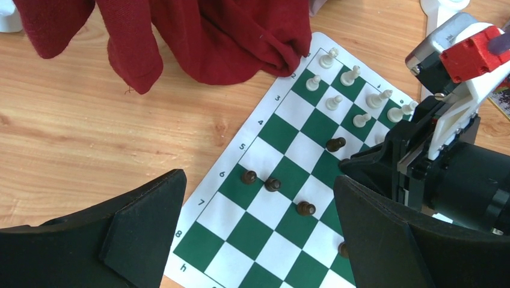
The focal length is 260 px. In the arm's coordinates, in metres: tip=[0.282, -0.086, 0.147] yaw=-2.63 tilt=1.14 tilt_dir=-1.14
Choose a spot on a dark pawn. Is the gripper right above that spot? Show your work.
Dark pawn: at (248, 177)
Going straight down, the gripper lands at: (235, 194)
Gap right in the image ≈ 0.009 m
Gap up in the image ≈ 0.017 m
Image right, in the arm's axes = (cos(yaw), sin(yaw)) = (cos(-2.63), sin(-2.63)) = (-0.872, -0.490)
Image up, in the arm's axes = (-sin(yaw), cos(yaw)) = (0.490, -0.872)
Move = gap right · image right + gap up · image up = 0.009 · (-0.872, -0.490) + 0.017 · (0.490, -0.872) = (0.000, -0.019) m
Target = tip + move = (0.282, -0.086) + (0.000, -0.019) = (0.282, -0.105) m
Length of the move = √(0.000² + (-0.019)²) = 0.019 m
Lined up (within 0.02 m)? 0.019 < 0.02, so yes
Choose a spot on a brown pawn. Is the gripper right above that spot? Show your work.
Brown pawn: at (335, 143)
Going straight down, the gripper lands at: (235, 194)
Gap right in the image ≈ 0.109 m
Gap up in the image ≈ 0.061 m
Image right, in the arm's axes = (cos(yaw), sin(yaw)) = (cos(-2.63), sin(-2.63)) = (-0.872, -0.490)
Image up, in the arm's axes = (-sin(yaw), cos(yaw)) = (0.490, -0.872)
Move = gap right · image right + gap up · image up = 0.109 · (-0.872, -0.490) + 0.061 · (0.490, -0.872) = (-0.065, -0.107) m
Target = tip + move = (0.282, -0.086) + (-0.065, -0.107) = (0.217, -0.193) m
Length of the move = √((-0.065)² + (-0.107)²) = 0.125 m
Lined up (within 0.02 m)? 0.125 ≥ 0.02, so no
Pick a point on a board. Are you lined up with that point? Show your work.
Board: at (246, 244)
Going straight down, the gripper lands at: (235, 194)
Gap right in the image ≈ 0.014 m
Gap up in the image ≈ -0.050 m
Image right, in the arm's axes = (cos(yaw), sin(yaw)) = (cos(-2.63), sin(-2.63)) = (-0.872, -0.490)
Image up, in the arm's axes = (-sin(yaw), cos(yaw)) = (0.490, -0.872)
Move = gap right · image right + gap up · image up = 0.014 · (-0.872, -0.490) + (-0.050) · (0.490, -0.872) = (-0.037, 0.037) m
Target = tip + move = (0.282, -0.086) + (-0.037, 0.037) = (0.245, -0.049) m
Length of the move = √((-0.037)² + 0.037²) = 0.052 m
Lined up (within 0.02 m)? 0.052 ≥ 0.02, so no
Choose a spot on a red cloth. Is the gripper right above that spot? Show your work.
Red cloth: at (231, 38)
Going straight down, the gripper lands at: (235, 194)
Gap right in the image ≈ -0.016 m
Gap up in the image ≈ 0.174 m
Image right, in the arm's axes = (cos(yaw), sin(yaw)) = (cos(-2.63), sin(-2.63)) = (-0.872, -0.490)
Image up, in the arm's axes = (-sin(yaw), cos(yaw)) = (0.490, -0.872)
Move = gap right · image right + gap up · image up = -0.016 · (-0.872, -0.490) + 0.174 · (0.490, -0.872) = (0.099, -0.144) m
Target = tip + move = (0.282, -0.086) + (0.099, -0.144) = (0.381, -0.230) m
Length of the move = √(0.099² + (-0.144)²) = 0.175 m
Lined up (within 0.02 m)? 0.175 ≥ 0.02, so no
